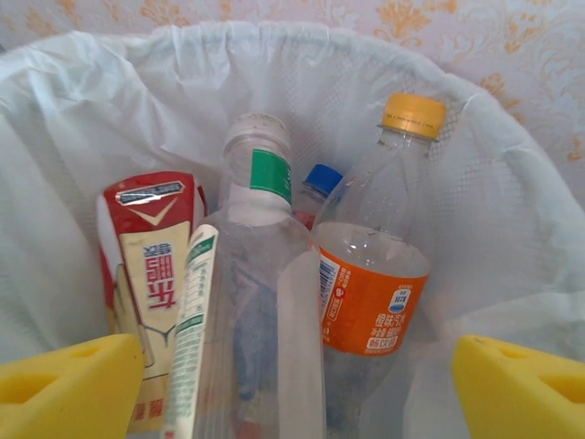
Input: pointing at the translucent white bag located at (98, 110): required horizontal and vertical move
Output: 10.5 cm left and 4.1 cm up in the gripper's frame.
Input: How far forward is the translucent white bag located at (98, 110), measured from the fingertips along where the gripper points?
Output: I'd say 12.4 cm.
